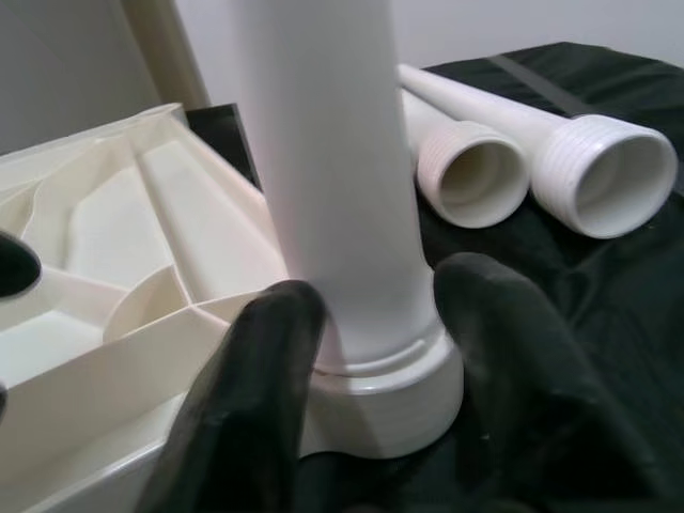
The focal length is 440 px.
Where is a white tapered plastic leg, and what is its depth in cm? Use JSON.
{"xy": [316, 64], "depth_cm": 8.1}
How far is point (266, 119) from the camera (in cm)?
8.7
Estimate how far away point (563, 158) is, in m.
0.194
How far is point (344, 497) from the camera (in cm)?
11.6
